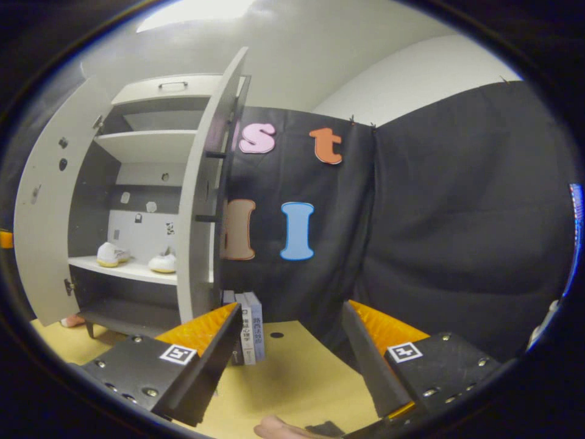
- Ranking the point at column 304, row 79 and the point at column 304, row 99 by distance from the camera, which comes out farther?
a) the point at column 304, row 99
b) the point at column 304, row 79
- a)
- what is distance of the point at column 323, row 133 to the camera
a) 75.0 cm
b) 105.4 cm
c) 148.1 cm
- b)
- How distant is the point at column 304, row 99 from the point at column 167, row 308?
a) 701.9 cm
b) 437.8 cm
c) 273.1 cm
d) 170.3 cm
- c)
